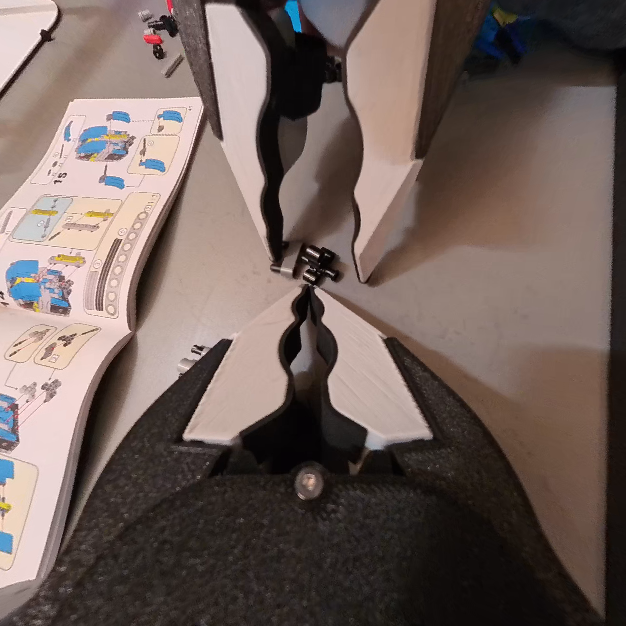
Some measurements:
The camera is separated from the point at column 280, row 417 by 7 cm.
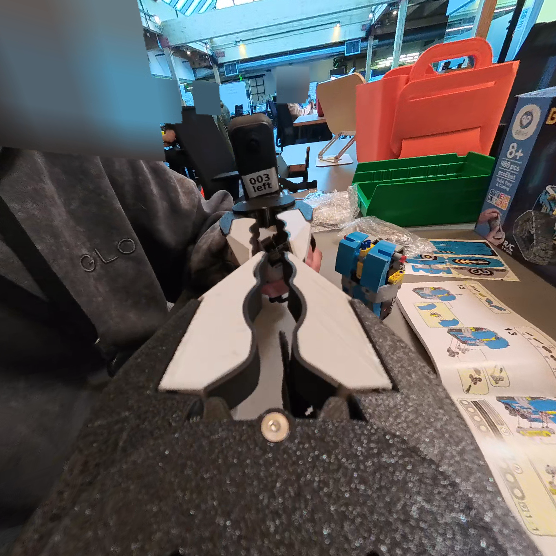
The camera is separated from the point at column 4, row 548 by 19 cm.
